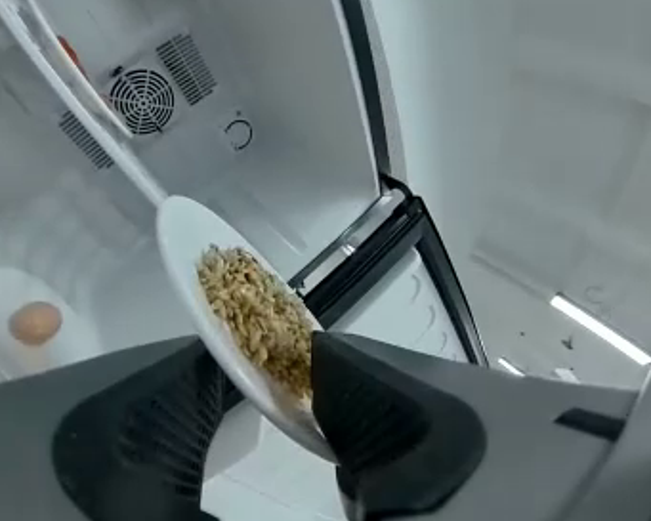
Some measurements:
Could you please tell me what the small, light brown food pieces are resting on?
On a white plate
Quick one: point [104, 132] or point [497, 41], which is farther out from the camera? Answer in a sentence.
The more distant is point [497, 41].
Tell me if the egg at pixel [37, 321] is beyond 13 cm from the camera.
yes
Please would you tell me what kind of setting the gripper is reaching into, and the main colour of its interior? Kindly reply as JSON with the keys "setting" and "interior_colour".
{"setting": "open refrigerator", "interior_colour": "white"}
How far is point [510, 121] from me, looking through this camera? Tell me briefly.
Estimated at 251 cm.
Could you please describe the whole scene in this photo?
A gripper with dark, ridged fingers is holding a white plate with a pile of small, light brown pieces of food on it. Behind it is the pale interior of what looks like an open refrigerator, with a round vent and slotted grilles on its back wall. A brown egg sits on the left, and bright strip lights are visible on the right.
